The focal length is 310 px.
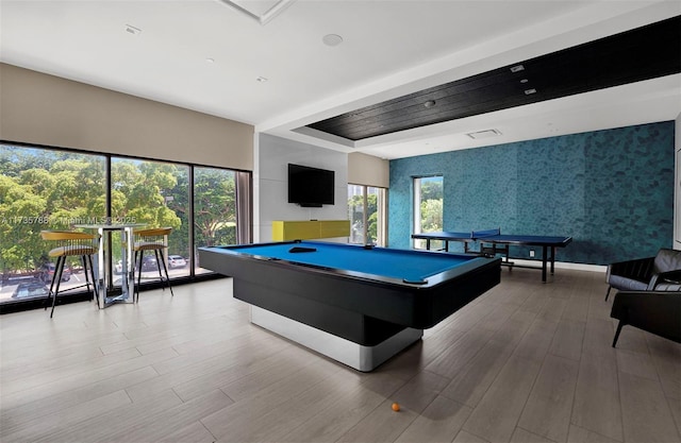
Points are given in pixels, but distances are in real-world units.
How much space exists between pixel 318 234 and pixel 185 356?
4.41 metres

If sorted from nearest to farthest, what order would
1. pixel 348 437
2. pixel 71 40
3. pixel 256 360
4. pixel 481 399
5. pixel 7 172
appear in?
1. pixel 348 437
2. pixel 481 399
3. pixel 256 360
4. pixel 71 40
5. pixel 7 172

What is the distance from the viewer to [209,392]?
2051mm

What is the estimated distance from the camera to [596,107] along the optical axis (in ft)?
16.0

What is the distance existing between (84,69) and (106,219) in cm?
195

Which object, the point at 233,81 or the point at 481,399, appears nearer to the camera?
the point at 481,399

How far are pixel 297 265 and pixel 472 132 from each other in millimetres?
5452

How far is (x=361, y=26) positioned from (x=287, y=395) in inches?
127

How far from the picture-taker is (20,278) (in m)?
3.89

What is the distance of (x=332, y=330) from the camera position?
2.49 meters

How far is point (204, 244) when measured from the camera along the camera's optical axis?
5.62 metres

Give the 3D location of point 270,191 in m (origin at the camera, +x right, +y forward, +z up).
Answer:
(-1.41, 6.18, 0.60)

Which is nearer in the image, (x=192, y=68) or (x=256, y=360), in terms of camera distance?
(x=256, y=360)

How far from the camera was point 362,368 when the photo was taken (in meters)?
2.32

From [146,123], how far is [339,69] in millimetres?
3158

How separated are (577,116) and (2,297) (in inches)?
351

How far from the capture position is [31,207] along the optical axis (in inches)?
154

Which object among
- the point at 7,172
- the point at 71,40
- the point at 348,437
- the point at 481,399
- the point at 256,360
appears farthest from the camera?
the point at 7,172

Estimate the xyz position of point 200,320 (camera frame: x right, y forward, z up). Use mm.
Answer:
(-1580, 3459, -1118)

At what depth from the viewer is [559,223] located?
6762 mm

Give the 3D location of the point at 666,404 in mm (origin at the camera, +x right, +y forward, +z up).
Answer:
(2073, 1946, -1163)

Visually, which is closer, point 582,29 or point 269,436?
point 269,436

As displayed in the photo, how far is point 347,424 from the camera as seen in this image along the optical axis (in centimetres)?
174
